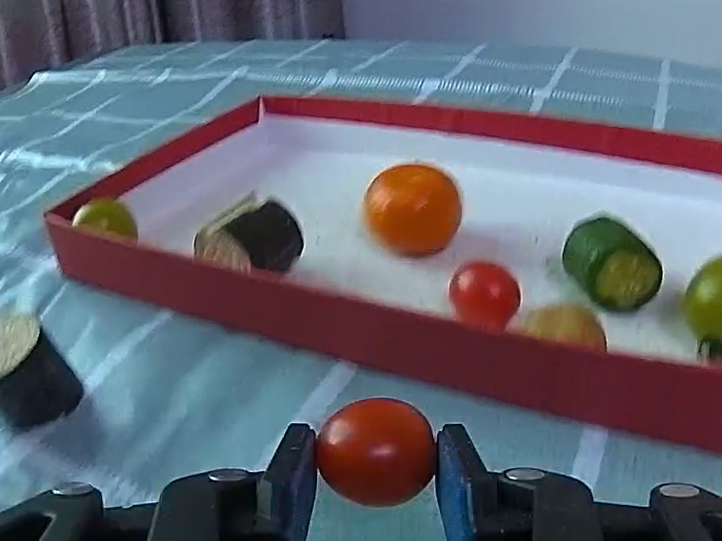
Query: Using a heat-style depth colormap where near is light and far is dark, would the cucumber chunk near (612, 265) or the red cherry tomato near (376, 463) be the darker patch? Answer the cucumber chunk near (612, 265) or the red cherry tomato near (376, 463).
Result: the cucumber chunk
Query: Making a two-panel strip of the cucumber chunk near (612, 265) and the small green fruit near (106, 218) arranged as they are in the photo, which panel goes on the right, the small green fruit near (106, 218) or the cucumber chunk near (612, 265)?
Result: the cucumber chunk
Query: Which direction, left or right in the image, do you nudge the small green fruit near (106, 218) to move it nearer the cucumber chunk near (612, 265)?
Result: right
